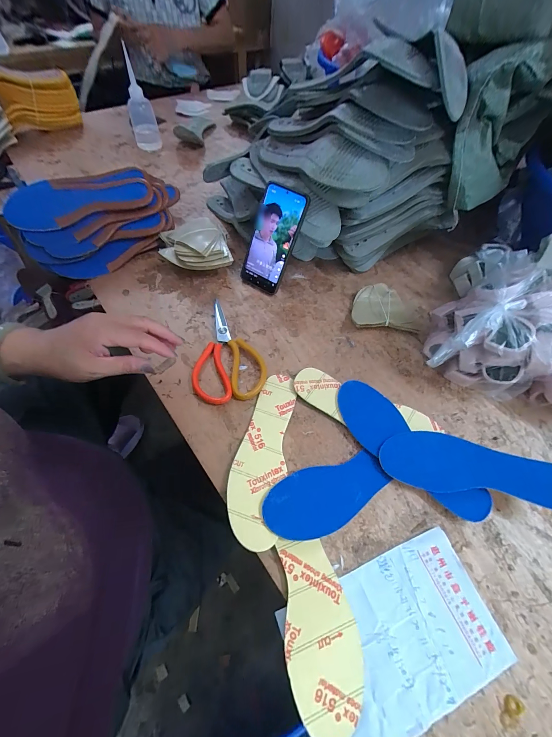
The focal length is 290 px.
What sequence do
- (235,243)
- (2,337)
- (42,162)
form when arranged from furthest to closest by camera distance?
1. (42,162)
2. (235,243)
3. (2,337)

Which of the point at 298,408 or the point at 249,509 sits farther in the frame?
the point at 298,408

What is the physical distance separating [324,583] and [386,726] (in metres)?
0.11

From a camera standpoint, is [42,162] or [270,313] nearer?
[270,313]

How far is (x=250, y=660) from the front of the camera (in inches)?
30.92

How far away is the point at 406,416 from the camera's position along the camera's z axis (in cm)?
39.6

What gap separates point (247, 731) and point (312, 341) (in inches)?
38.77

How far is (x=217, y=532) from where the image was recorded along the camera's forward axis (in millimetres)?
442

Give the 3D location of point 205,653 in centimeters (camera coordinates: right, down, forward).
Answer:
(-19.4, 78.0, 78.5)

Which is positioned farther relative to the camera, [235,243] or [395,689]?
[235,243]

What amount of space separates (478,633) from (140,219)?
0.74 m

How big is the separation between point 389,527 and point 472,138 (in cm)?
54.2

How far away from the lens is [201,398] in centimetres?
40.5

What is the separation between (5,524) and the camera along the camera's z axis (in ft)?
0.61

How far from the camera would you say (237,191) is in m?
0.57

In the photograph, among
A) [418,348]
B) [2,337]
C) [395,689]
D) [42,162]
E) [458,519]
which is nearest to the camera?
[395,689]

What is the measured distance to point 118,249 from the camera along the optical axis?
1.717ft

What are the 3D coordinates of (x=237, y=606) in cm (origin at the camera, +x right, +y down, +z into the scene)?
(-11.3, 70.0, 84.5)

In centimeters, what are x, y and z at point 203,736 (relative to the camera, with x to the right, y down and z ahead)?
(-17.8, 90.7, 70.5)

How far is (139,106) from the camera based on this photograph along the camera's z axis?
0.81 metres

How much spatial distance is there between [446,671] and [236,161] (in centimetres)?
75.8

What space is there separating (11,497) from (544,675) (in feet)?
1.65

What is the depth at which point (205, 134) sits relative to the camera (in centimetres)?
79.9
